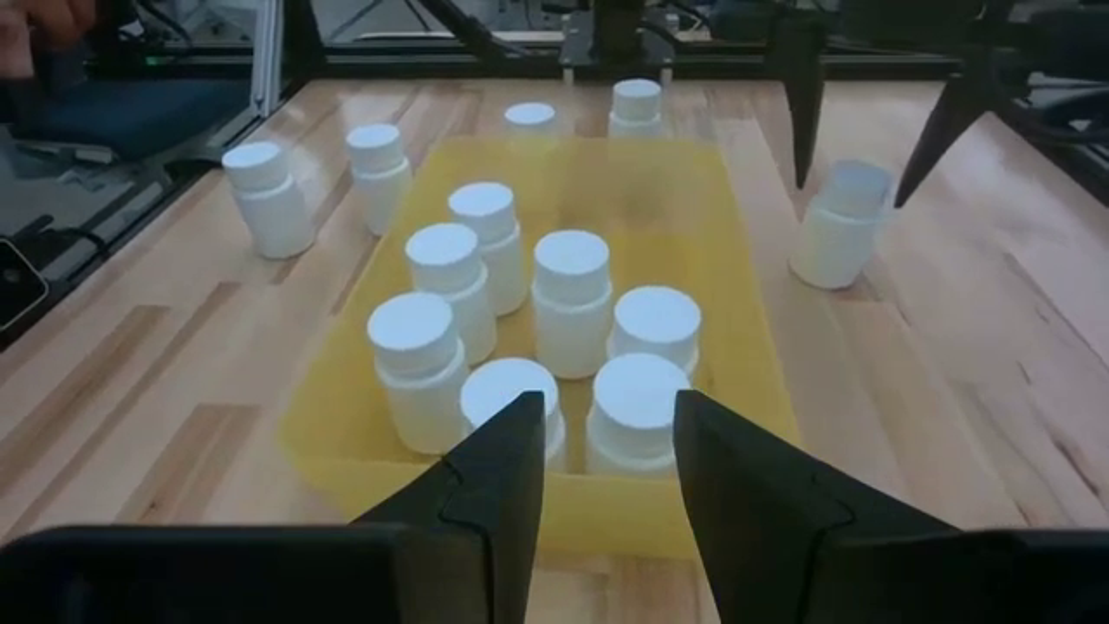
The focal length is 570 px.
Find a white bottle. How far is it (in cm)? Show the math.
Position in the image: (267, 193)
Edges: (247, 144), (292, 255)
Apparent size = sqrt((292 - 247)^2 + (255 - 144)^2) = 120 px
Physical size: about 7.6 cm
Distance from the camera = focal length * physical size / apparent size = 570 * 7.6 / 120 = 36.1 cm
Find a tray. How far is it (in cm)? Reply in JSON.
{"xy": [642, 191], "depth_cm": 38.8}
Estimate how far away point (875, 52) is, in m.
0.624
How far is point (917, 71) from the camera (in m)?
0.602
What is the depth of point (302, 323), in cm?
34.3
